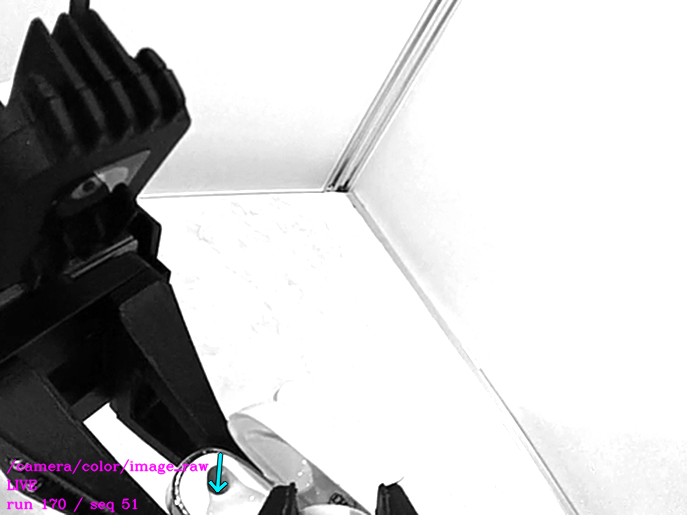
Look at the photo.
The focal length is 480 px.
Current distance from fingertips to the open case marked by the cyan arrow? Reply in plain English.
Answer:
Approximately 3.0 cm.
